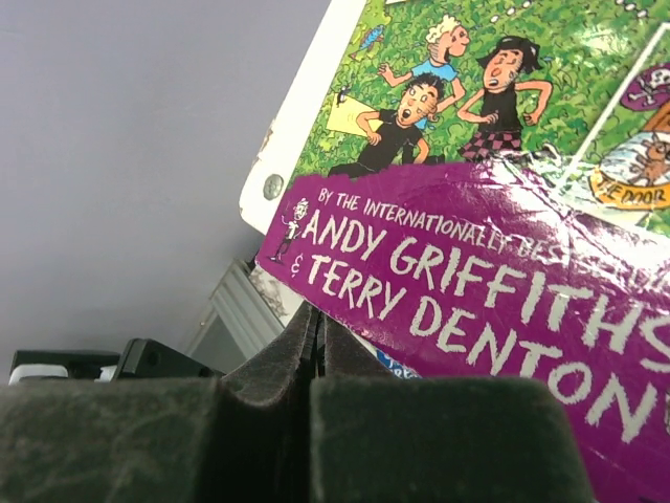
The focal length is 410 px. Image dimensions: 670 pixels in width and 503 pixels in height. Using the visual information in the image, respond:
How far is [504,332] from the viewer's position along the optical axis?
8.3 centimetres

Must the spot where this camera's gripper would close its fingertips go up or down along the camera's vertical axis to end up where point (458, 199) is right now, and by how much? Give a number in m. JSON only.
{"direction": "up", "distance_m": 0.033}

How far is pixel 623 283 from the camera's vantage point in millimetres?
72

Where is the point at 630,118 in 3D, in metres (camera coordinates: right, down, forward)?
(0.056, -0.026, 0.077)

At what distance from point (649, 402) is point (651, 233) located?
1.12 inches

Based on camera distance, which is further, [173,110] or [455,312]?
[173,110]

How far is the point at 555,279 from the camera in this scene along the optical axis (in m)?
0.079

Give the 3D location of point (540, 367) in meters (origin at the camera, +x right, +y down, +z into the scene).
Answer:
(0.038, 0.021, 0.077)

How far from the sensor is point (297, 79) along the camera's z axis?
0.179m

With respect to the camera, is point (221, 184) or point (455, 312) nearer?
point (455, 312)

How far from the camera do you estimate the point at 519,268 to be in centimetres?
8.4

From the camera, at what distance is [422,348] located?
94mm

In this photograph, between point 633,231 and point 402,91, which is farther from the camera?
point 402,91

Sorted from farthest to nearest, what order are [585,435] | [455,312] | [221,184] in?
1. [221,184]
2. [455,312]
3. [585,435]

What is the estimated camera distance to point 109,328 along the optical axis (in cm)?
66.1

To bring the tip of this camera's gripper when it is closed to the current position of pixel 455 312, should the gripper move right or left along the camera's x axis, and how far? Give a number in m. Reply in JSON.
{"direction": "right", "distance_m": 0.032}

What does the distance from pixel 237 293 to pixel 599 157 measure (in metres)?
0.682

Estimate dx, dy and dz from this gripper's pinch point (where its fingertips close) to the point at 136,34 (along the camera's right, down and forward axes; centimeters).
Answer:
(-21.4, -25.9, 29.2)

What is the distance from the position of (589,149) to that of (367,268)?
5.7 cm

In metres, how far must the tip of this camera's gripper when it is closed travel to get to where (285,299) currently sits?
0.507

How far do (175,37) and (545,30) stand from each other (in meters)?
0.482

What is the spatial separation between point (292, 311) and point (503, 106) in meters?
0.561

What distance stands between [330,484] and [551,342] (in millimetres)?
63

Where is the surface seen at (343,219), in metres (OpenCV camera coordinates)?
(0.002, -0.010, 0.120)

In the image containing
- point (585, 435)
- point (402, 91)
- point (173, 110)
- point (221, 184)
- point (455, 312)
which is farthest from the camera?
point (221, 184)

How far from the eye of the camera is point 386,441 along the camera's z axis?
1.21 inches

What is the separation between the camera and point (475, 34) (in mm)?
105
